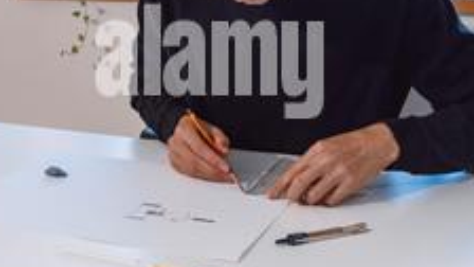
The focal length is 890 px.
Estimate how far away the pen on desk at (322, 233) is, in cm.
102.1
